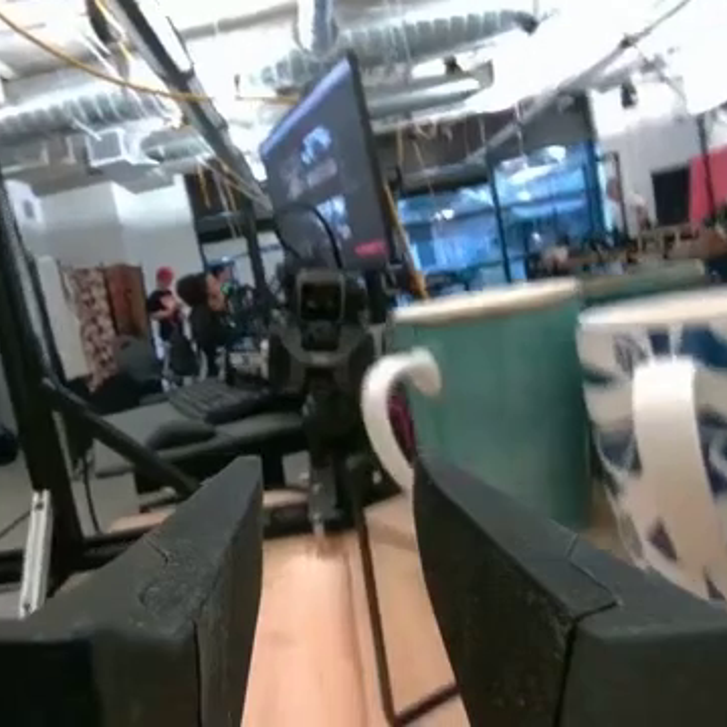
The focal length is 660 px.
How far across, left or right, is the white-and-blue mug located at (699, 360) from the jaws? Looks like 12.4 cm to the right.
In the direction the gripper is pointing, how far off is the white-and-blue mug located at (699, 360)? That'd be 10.3 cm.
